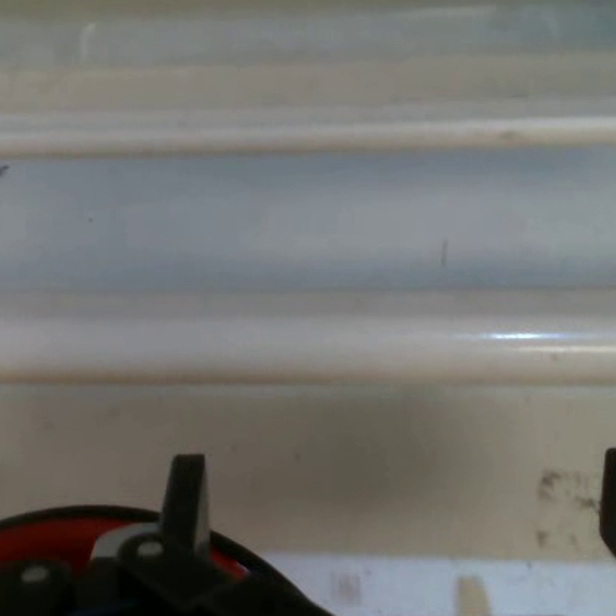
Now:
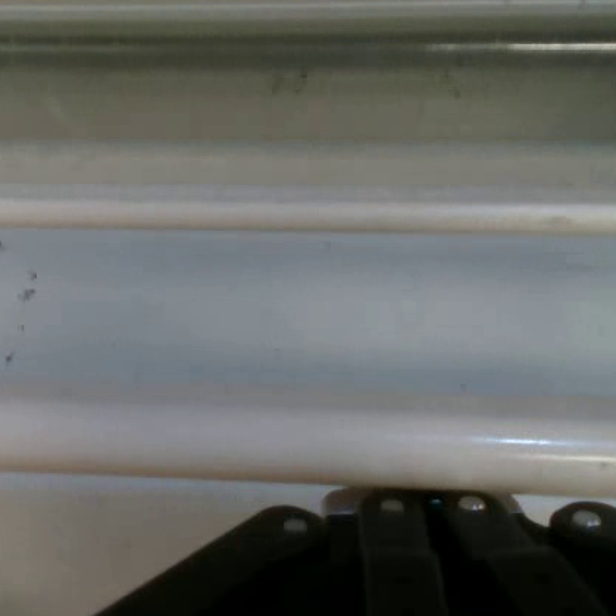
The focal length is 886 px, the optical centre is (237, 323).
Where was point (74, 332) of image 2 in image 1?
[52, 205]
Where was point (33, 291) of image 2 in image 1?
[8, 165]
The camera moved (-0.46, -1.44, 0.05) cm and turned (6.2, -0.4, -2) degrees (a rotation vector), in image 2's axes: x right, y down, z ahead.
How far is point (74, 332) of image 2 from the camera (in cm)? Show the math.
Match in image 1: (52, 205)
Lens distortion: small
Corrected for the turn = (52, 205) rotated by (-6.2, 0.4, 2) degrees = (63, 295)
Parallax in y = 295 − 332 = -37 px
Pixels from centre = 295 − 323 = -28 px
Depth = (focal length × move down − pixels from centre × move ahead) ÷ parallax = (886 × (-1.44) − (-28) × 0.05) ÷ (-37) = (-1275.84 − (-1.4)) ÷ (-37) = -1274.44 ÷ (-37) = 34.4 cm
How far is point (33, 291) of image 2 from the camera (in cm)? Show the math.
Match in image 1: (8, 165)
Lens distortion: small
Corrected for the turn = (8, 165) rotated by (-6.2, 0.4, 2) degrees = (22, 255)
Parallax in y = 255 − 291 = -36 px
Pixels from centre = 255 − 323 = -68 px
Depth = (focal length × move down − pixels from centre × move ahead) ÷ parallax = (886 × (-1.44) − (-68) × 0.05) ÷ (-36) = (-1275.84 − (-3.4)) ÷ (-36) = -1272.44 ÷ (-36) = 35.3 cm
